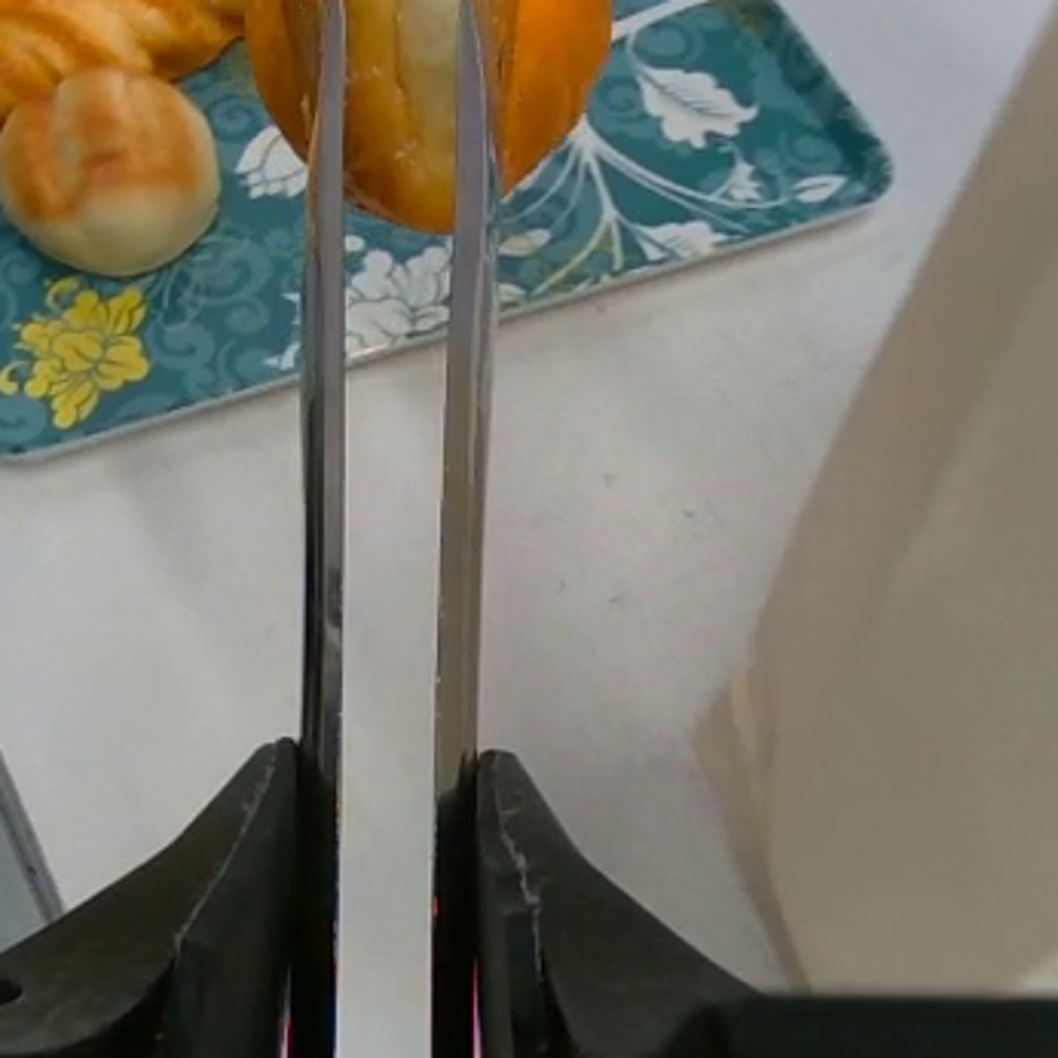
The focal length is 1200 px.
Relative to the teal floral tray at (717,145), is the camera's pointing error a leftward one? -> Yes.
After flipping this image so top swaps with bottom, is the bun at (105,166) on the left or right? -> Left.
